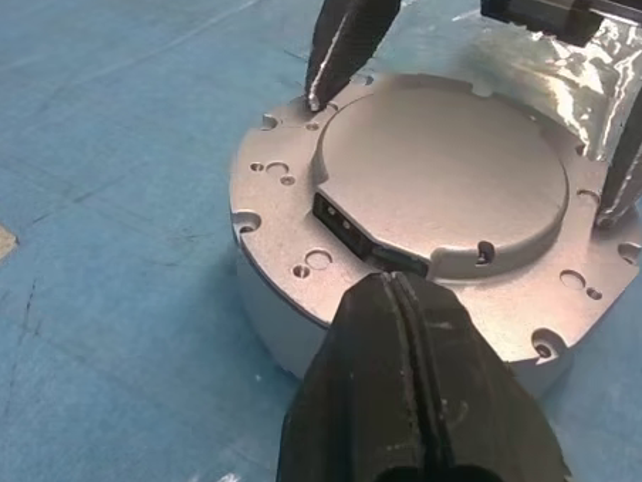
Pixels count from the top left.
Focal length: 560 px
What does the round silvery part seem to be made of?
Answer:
It seems to be made of metal.
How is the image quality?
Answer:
Fairly clear but slightly soft and grainy.
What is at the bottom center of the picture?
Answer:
It is a black gripper finger with a groove down its middle.
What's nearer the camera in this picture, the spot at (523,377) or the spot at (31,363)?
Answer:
The nearer one is the spot at (523,377).
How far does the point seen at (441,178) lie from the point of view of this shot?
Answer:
11.9 centimeters from the camera.
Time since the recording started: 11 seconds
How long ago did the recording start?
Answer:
The recording started 11 seconds ago.
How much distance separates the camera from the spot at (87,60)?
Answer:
Maybe 22.8 centimeters.
